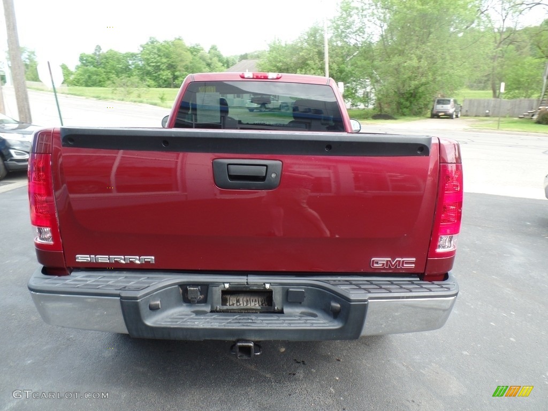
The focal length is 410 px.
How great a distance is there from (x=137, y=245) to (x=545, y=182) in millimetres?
6894

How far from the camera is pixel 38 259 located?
7.45 ft

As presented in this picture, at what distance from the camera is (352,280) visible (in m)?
2.29

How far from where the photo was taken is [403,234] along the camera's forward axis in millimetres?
2219

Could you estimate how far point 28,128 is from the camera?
389 inches

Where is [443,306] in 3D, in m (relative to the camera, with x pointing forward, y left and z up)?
(2.24, -0.93, -0.55)

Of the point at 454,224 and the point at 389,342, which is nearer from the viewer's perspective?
the point at 454,224

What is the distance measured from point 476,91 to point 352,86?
38.6 m

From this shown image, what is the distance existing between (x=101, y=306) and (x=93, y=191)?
0.60 metres

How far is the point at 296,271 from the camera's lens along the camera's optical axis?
7.52 feet

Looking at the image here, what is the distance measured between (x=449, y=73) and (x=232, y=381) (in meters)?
35.1

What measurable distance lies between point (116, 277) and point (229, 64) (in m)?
81.1

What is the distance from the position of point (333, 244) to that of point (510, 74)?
41.5 m

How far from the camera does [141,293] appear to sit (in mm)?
2102

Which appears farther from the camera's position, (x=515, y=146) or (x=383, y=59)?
(x=383, y=59)

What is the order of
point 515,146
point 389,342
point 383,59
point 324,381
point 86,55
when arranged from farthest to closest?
point 383,59, point 86,55, point 515,146, point 389,342, point 324,381

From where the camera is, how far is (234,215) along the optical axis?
2166 millimetres

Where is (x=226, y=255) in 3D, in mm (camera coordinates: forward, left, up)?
(2256, 263, -275)

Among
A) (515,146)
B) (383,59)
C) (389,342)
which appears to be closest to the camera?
(389,342)

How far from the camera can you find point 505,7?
120ft

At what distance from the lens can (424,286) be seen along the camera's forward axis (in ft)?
7.50

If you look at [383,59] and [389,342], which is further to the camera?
[383,59]

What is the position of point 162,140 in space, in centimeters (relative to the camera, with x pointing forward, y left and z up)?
(209, 57, 33)
